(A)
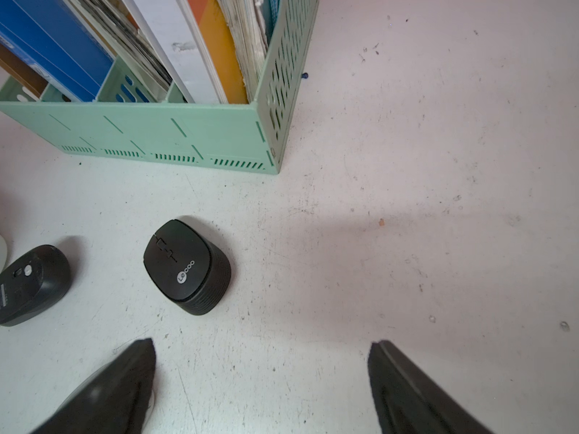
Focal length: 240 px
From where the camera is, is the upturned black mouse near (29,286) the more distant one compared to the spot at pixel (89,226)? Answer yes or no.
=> no
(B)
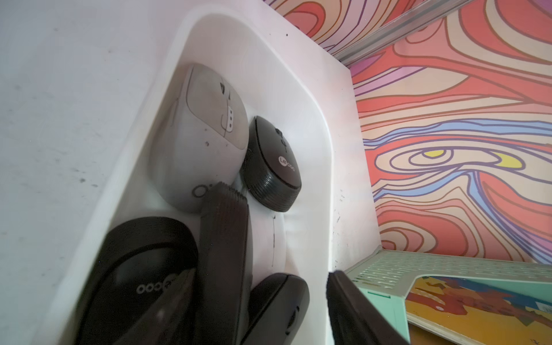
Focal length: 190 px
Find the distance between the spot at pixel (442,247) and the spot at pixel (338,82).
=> 42.1 cm
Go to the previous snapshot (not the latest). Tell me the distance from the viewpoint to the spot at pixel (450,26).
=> 28.8 cm
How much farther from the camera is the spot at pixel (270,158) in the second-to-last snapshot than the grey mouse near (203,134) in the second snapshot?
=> 10.9 cm
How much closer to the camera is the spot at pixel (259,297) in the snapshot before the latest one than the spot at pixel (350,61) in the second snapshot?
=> 29.1 cm
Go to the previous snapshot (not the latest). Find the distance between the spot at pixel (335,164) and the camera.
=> 25.1 cm
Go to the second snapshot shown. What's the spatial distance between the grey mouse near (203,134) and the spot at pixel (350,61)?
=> 52.9 cm
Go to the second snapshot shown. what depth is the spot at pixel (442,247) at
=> 43.7 cm
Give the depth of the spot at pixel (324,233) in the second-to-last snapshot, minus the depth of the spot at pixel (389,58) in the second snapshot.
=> -24.4 cm
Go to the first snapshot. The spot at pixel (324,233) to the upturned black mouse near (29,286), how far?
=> 30.1 cm
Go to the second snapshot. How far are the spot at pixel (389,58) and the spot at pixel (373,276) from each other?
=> 46.8 cm
